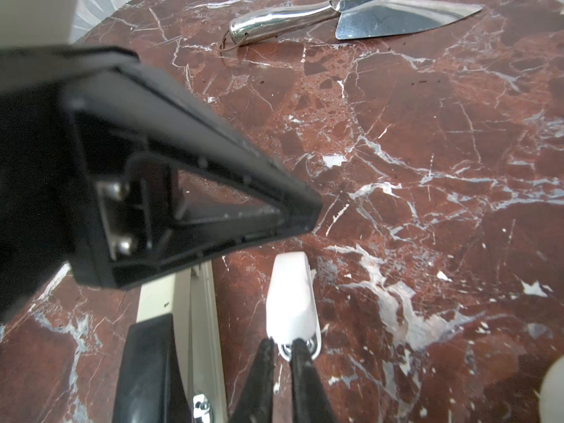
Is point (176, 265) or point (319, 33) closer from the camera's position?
point (176, 265)

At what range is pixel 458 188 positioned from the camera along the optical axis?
7.36 inches

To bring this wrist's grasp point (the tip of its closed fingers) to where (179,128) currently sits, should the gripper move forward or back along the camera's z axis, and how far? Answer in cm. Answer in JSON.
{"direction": "back", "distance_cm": 2.7}

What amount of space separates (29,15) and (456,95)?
0.290 m

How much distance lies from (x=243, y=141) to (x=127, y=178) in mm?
38

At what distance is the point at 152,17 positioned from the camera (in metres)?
0.427

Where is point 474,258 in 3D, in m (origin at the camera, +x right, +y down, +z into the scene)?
(0.130, 0.030, 0.163)

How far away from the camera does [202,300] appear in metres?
0.179

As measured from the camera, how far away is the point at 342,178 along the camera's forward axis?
0.685 ft

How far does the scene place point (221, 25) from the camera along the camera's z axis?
1.204ft

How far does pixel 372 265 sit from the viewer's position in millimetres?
172

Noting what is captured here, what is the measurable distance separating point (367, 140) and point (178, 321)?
0.203 meters

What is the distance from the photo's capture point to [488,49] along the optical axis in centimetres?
24.6

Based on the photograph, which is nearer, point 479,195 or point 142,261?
point 142,261

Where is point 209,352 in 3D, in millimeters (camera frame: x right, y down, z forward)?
(-50, 91, 163)

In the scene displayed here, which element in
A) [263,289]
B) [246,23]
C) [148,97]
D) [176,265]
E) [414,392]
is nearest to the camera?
[148,97]

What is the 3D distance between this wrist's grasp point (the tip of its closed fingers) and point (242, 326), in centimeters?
8.2

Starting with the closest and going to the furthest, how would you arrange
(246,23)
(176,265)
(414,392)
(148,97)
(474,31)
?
1. (148,97)
2. (176,265)
3. (414,392)
4. (474,31)
5. (246,23)

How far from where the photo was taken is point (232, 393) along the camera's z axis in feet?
0.495

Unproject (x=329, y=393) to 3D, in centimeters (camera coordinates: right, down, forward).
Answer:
(2.8, 10.2, 14.3)

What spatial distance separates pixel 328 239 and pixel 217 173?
0.420 feet

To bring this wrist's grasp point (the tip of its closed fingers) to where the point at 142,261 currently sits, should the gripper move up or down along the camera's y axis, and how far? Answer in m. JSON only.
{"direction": "up", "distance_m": 0.035}

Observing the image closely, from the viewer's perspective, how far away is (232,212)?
10.1 cm

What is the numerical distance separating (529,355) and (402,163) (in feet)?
0.455

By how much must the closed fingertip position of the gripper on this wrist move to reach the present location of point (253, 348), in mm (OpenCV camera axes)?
(-17, 35, 66)

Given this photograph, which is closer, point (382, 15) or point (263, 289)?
point (263, 289)

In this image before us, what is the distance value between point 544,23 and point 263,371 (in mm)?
396
